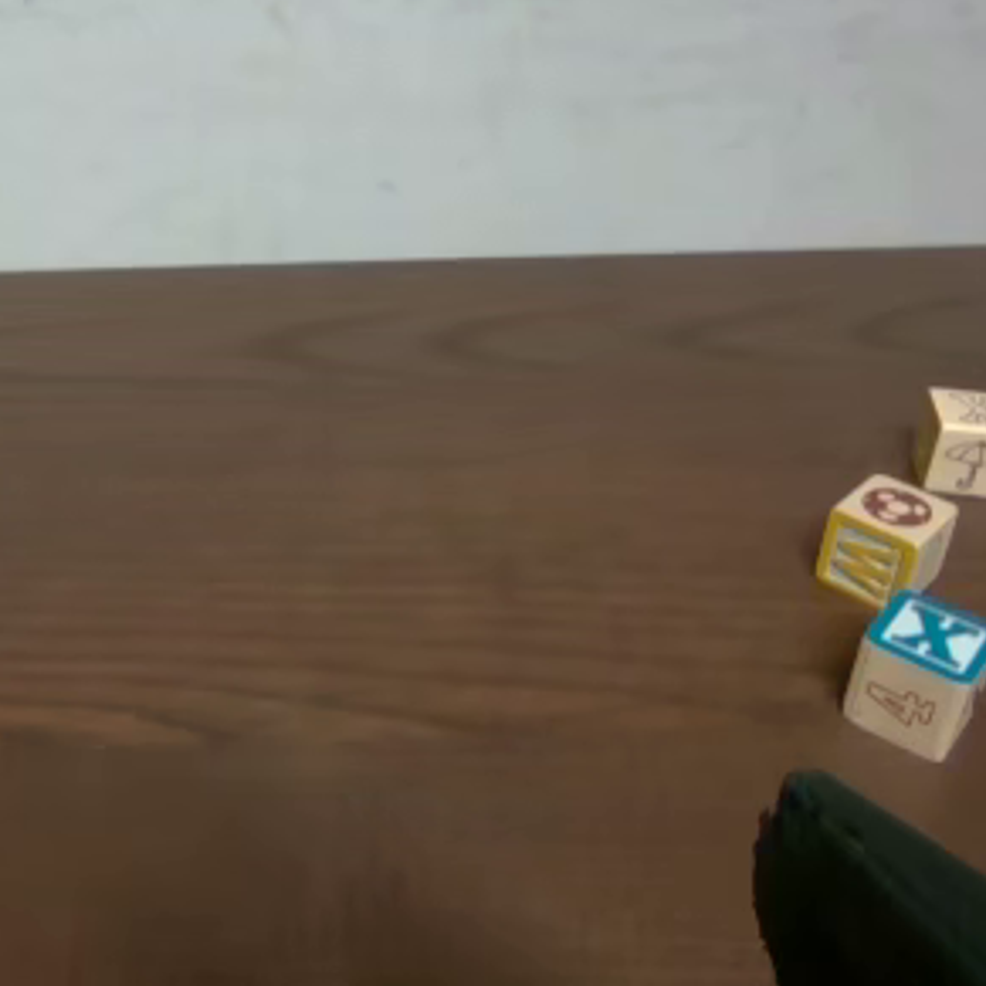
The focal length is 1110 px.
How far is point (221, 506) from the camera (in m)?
0.419
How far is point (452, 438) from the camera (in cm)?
45.4
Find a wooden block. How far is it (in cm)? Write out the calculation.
Pixel: (886, 533)
Edges: (862, 597), (908, 487)
Size in pixels = √((908 - 862)² + (597 - 487)²) = 119 px
True size ≈ 3.9 cm
Depth = focal length · true size / size in pixels = 1110 · 3.9 / 119 = 36.4 cm
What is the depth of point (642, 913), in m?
0.269
